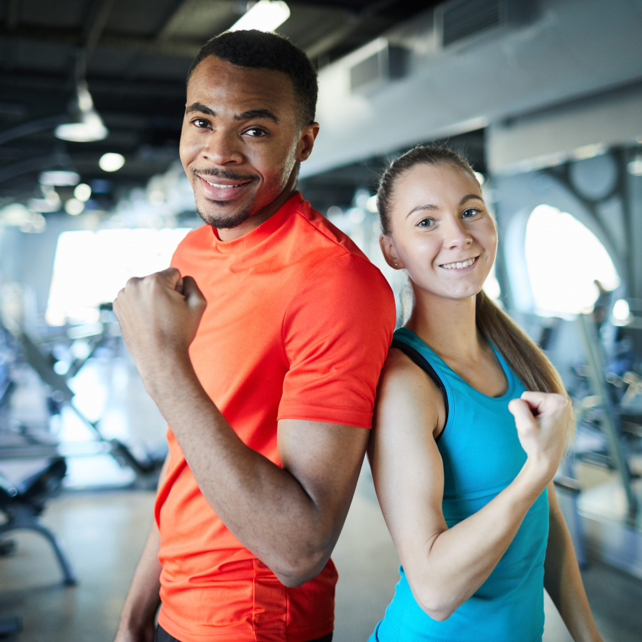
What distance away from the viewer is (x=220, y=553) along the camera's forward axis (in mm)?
944

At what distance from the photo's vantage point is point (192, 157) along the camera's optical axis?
1.01 metres

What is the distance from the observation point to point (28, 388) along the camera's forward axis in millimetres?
9234

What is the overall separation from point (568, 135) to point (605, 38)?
219cm

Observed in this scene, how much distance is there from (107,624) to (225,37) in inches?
111

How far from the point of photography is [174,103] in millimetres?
8406

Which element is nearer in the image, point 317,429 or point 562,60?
point 317,429

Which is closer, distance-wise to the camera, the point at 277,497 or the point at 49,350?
the point at 277,497

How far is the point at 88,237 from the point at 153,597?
64.5 ft

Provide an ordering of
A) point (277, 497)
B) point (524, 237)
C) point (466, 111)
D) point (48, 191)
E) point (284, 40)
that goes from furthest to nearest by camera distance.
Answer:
point (48, 191) > point (524, 237) > point (466, 111) > point (284, 40) > point (277, 497)

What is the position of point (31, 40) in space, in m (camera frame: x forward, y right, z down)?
(5.91, -2.92, -2.83)

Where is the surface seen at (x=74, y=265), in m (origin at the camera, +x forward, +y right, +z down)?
(19.00, -8.00, -1.80)

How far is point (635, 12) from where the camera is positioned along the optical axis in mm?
2605

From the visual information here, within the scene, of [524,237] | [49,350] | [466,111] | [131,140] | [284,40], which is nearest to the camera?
[284,40]

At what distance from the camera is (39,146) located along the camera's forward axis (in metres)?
10.9

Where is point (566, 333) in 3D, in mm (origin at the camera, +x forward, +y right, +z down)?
(6609, 2770, 138)

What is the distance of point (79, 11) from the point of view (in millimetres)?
5531

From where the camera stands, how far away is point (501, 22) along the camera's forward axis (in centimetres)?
322

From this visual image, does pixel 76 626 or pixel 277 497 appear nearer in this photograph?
pixel 277 497

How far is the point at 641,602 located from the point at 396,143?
3.65 m

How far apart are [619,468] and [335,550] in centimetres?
185

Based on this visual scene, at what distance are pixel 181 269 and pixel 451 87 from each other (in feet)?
10.5

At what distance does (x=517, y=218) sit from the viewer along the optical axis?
6.64 m
